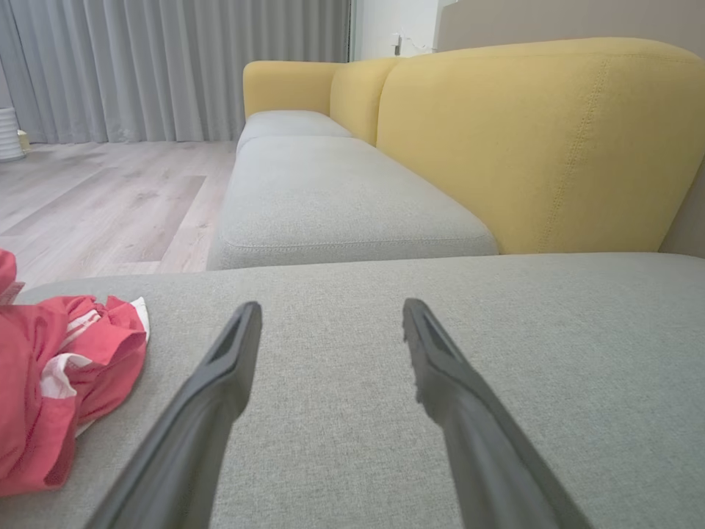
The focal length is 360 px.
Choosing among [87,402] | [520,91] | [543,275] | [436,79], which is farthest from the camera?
[436,79]

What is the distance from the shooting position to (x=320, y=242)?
0.635 meters

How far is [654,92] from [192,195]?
192.6 cm

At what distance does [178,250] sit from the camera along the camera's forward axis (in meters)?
1.320

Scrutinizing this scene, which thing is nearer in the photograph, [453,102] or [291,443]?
[291,443]

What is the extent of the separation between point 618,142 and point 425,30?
159.0cm

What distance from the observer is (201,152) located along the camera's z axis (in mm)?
2997

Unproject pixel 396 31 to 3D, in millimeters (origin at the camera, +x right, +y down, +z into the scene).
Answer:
(267, -1409, 2223)

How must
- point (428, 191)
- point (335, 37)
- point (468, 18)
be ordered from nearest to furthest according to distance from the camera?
1. point (428, 191)
2. point (468, 18)
3. point (335, 37)

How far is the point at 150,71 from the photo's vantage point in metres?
3.139

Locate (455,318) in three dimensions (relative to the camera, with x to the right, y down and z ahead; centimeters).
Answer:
(10.1, 5.3, 35.8)

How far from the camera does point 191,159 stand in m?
2.721

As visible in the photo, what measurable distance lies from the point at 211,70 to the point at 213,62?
0.227ft

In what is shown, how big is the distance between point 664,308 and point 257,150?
113.7 cm

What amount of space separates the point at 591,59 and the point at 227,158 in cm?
264.9

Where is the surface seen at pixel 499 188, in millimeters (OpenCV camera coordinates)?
(308, -160, 783)

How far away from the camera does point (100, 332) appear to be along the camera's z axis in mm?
260

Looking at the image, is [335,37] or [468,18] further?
[335,37]

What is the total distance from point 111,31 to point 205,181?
2034 millimetres

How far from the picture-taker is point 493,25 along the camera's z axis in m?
1.332

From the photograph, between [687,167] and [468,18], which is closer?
[687,167]

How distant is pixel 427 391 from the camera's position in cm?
8.3

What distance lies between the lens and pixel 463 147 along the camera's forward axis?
918 millimetres
